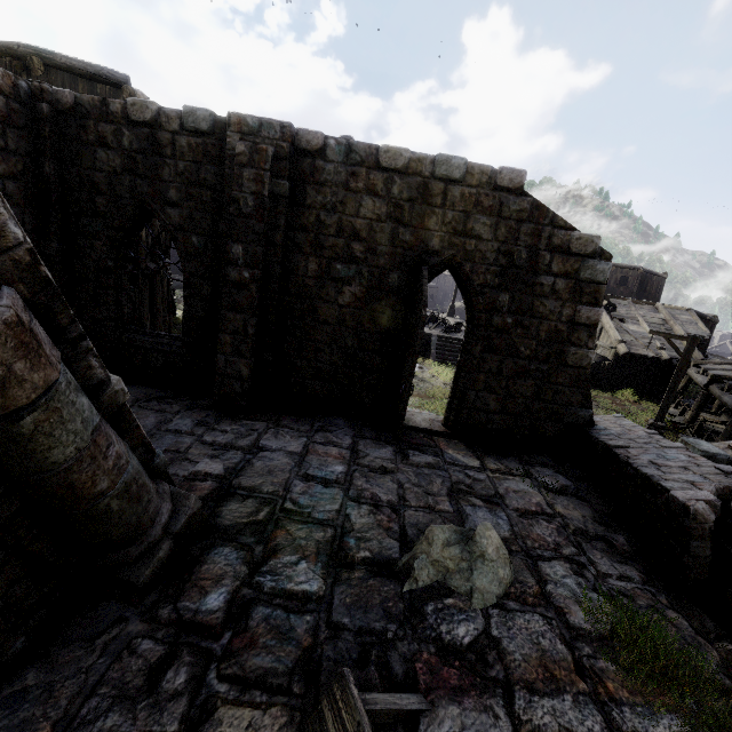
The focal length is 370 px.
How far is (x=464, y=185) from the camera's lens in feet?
24.5

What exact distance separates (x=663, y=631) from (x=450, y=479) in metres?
3.54

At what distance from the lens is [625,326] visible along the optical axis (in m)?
24.4

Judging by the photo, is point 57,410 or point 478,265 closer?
point 57,410

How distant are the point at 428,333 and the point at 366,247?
53.0ft

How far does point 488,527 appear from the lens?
206 inches

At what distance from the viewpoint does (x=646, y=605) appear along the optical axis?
4922 mm

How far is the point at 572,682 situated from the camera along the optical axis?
12.5ft

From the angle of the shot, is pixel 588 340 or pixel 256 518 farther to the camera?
pixel 588 340

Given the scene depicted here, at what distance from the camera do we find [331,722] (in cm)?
294

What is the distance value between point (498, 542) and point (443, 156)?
7.01 m

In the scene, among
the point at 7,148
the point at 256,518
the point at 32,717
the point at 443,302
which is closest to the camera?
the point at 32,717

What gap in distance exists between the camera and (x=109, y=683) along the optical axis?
3.15 meters

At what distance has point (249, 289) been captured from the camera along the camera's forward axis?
25.0ft

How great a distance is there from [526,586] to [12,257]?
6234 mm

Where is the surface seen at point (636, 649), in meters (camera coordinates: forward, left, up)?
(4.21, -3.12, -3.26)

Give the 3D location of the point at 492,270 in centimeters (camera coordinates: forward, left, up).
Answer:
(791, -273, 206)

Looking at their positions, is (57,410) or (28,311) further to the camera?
(57,410)

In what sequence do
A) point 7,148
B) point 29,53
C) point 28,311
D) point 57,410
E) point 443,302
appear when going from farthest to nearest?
point 443,302, point 29,53, point 7,148, point 57,410, point 28,311

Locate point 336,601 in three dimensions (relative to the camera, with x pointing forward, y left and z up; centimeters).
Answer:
(424, 34, -272)

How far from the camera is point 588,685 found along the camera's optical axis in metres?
3.80

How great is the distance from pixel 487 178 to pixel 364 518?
686 cm

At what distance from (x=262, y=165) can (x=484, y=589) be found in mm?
8028
